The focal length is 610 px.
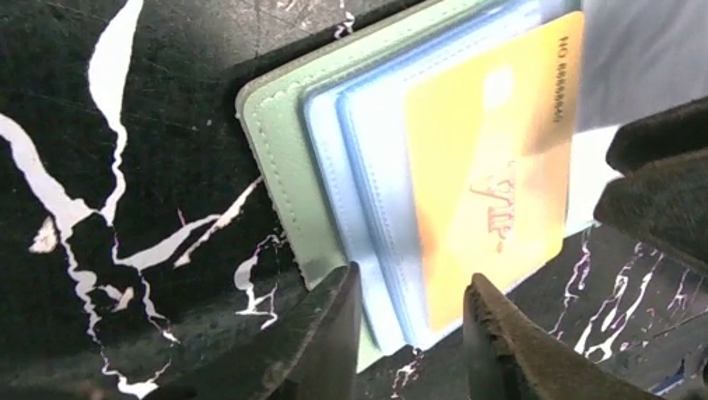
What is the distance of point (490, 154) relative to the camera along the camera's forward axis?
153 millimetres

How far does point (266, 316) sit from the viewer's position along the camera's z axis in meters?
0.162

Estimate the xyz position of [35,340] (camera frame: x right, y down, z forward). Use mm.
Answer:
(-65, 29, 132)

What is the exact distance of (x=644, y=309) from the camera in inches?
11.71

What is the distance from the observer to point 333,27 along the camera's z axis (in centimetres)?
12.5

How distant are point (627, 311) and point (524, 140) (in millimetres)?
173

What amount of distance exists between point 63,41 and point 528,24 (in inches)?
3.76

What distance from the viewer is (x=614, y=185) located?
0.138 m

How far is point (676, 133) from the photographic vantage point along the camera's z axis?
0.152m

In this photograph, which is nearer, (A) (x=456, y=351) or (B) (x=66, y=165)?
(B) (x=66, y=165)

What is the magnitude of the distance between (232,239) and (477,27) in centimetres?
7.4

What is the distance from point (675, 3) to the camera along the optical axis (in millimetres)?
159

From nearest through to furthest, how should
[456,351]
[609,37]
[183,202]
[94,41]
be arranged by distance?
[94,41] < [183,202] < [609,37] < [456,351]

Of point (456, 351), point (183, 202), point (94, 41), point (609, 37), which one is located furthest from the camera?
point (456, 351)

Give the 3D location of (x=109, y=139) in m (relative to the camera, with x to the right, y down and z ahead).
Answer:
(-0.044, -0.011, 0.116)

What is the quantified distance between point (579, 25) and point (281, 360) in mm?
110

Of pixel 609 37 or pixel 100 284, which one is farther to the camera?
pixel 609 37

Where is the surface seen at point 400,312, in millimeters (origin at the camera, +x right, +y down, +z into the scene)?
(14, 32, 172)

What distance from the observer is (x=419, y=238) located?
0.511ft

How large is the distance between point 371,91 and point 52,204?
65mm

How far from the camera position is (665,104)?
18.0 centimetres

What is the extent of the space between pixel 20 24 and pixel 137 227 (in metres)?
0.045
